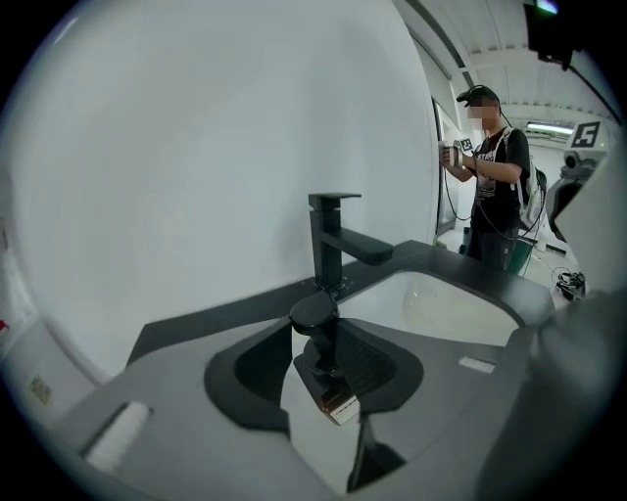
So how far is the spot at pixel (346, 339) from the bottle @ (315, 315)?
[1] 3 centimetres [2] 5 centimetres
[1] 3 centimetres
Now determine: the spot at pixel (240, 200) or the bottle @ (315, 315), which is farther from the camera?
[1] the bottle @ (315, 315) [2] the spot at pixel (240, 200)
[2] the spot at pixel (240, 200)
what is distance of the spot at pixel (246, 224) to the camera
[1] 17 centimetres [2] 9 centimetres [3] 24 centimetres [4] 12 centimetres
[3] 24 centimetres
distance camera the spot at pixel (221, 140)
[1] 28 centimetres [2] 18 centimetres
[2] 18 centimetres
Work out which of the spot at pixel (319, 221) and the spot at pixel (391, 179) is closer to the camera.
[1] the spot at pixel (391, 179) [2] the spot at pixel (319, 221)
[2] the spot at pixel (319, 221)
